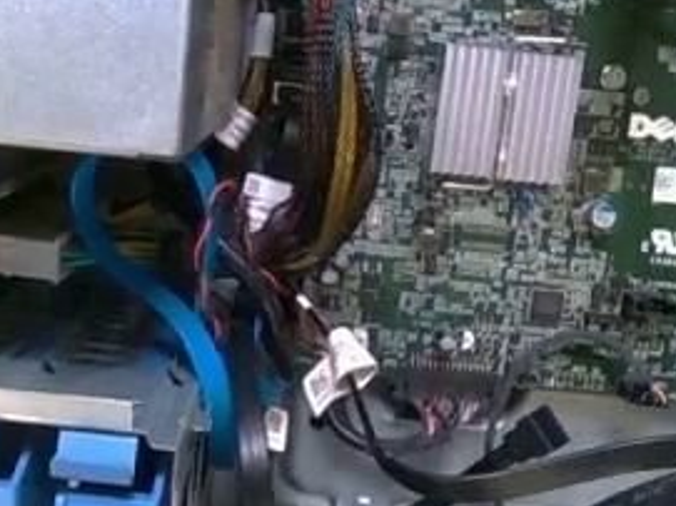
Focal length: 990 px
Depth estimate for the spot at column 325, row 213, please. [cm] 26 centimetres
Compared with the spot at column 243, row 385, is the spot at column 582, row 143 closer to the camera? no
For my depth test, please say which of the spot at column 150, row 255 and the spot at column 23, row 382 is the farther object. the spot at column 150, row 255
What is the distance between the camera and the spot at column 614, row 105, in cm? 32 centimetres
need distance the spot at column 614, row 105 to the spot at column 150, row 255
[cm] 16 centimetres
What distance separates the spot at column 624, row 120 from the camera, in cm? 32 centimetres
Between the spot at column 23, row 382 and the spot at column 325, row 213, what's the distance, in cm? 9 centimetres
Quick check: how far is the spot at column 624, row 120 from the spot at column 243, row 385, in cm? 16 centimetres
